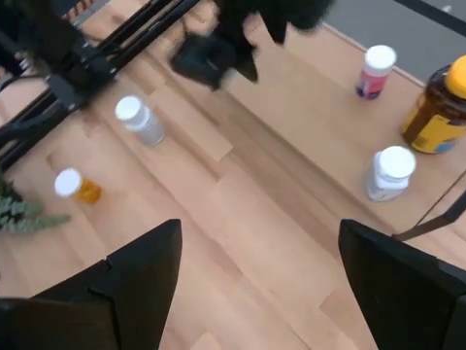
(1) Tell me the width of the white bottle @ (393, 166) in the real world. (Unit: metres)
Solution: About 0.043 m.
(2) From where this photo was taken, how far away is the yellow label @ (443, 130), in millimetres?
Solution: Depth: 370 mm.
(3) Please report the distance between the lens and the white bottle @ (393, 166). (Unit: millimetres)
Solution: The depth is 356 mm.
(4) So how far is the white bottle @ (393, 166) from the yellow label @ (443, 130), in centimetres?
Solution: 8.1 cm or so.
